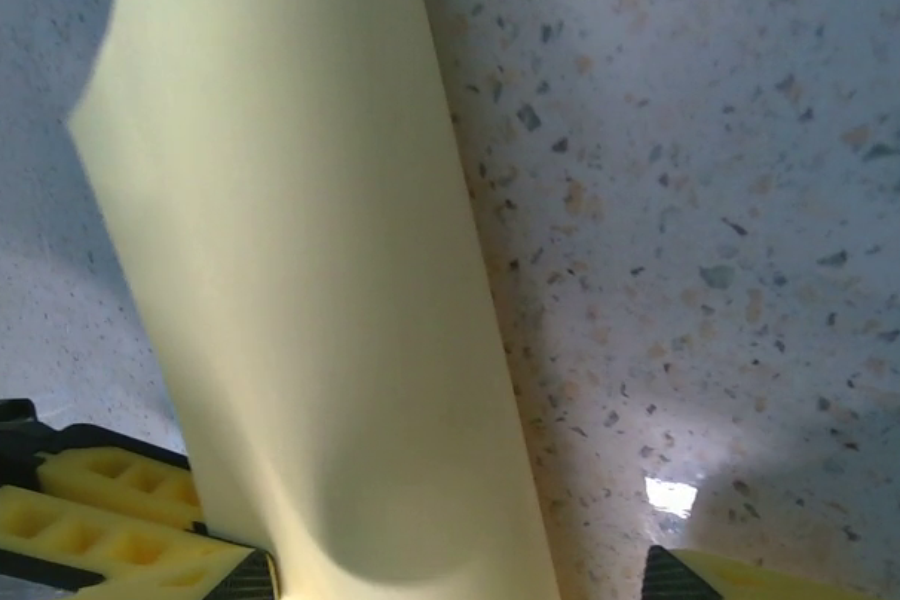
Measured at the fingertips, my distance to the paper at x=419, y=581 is 1.0 cm.
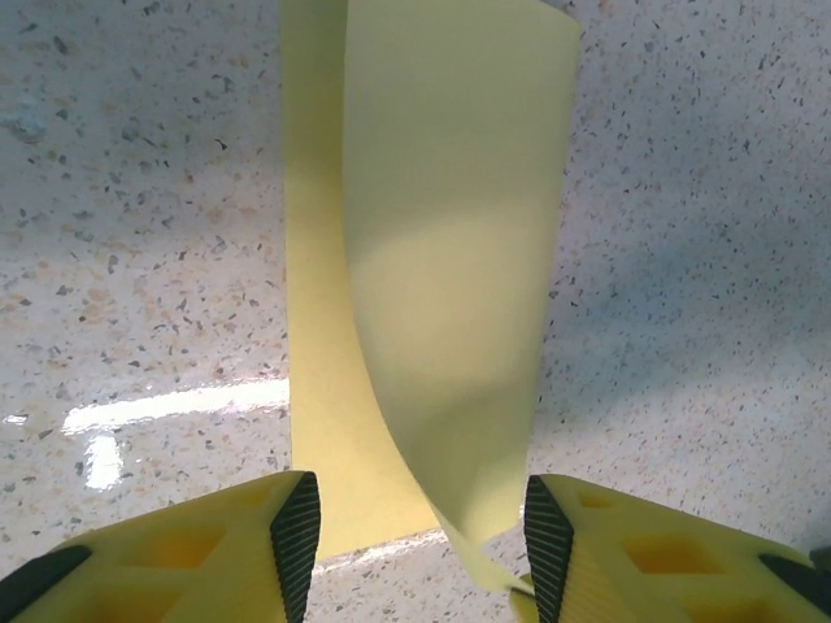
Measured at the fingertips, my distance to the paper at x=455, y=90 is 12.1 cm.
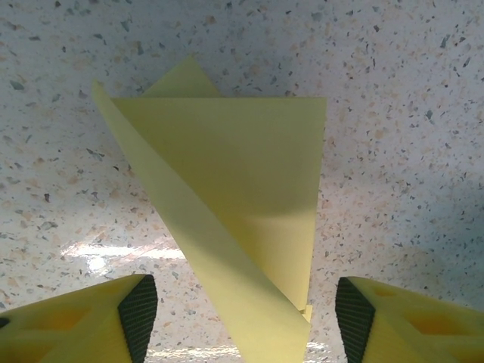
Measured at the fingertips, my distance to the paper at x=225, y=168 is 4.4 cm.
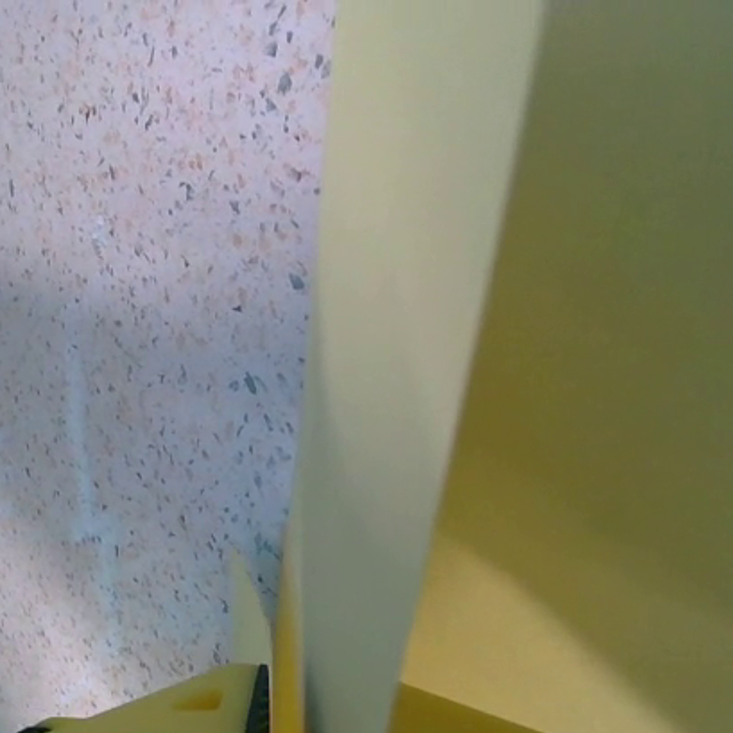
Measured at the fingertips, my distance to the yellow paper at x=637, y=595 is 4.7 cm.
